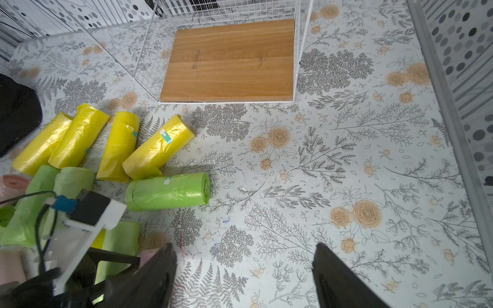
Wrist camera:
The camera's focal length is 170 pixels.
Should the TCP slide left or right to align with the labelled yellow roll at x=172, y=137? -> Left.
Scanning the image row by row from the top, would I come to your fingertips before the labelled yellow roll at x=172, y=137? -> No.
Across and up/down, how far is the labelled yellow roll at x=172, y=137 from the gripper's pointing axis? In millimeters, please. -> 134 mm left, then 28 mm down.
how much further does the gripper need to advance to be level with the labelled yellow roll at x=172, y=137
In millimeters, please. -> 232 mm.
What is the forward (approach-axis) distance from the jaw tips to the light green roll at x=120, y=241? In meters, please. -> 0.131 m.
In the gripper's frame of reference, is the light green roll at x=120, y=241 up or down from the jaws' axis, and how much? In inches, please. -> 6.3 in down.
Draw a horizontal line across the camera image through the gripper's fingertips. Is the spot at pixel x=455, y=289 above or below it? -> Below.
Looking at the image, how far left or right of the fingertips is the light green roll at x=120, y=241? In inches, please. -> 8.1 in left.
